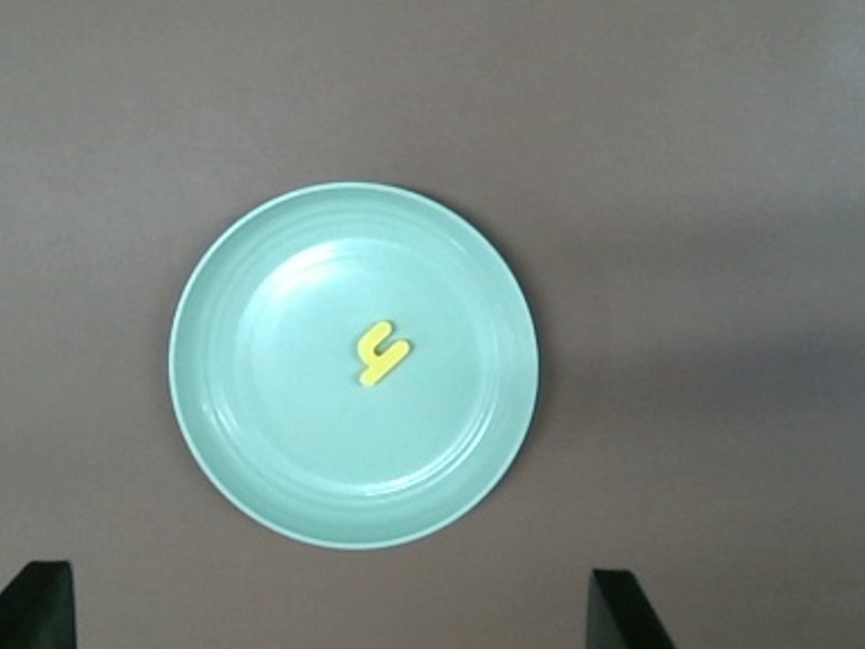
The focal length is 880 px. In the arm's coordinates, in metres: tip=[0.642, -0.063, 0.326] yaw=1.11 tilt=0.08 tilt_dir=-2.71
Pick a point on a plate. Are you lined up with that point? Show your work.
Plate: at (359, 372)
Where the gripper would land: (404, 370)
Error right in the picture ~ -0.025 m
Error up in the picture ~ -0.001 m
Picture right, in the arm's axes = (cos(yaw), sin(yaw)) = (cos(1.11), sin(1.11)) = (0.445, 0.896)
Picture up, in the arm's axes = (-sin(yaw), cos(yaw)) = (-0.896, 0.445)
Move = error right * picture right + error up * picture up = -0.025 * (0.445, 0.896) + (-0.001) * (-0.896, 0.445) = (-0.010, -0.023) m
Target = tip + move = (0.642, -0.063) + (-0.010, -0.023) = (0.632, -0.086) m
Length of the move = sqrt((-0.010)**2 + (-0.023)**2) = 0.025 m
Lined up (within 0.02 m)? 0.025 >= 0.02, so no
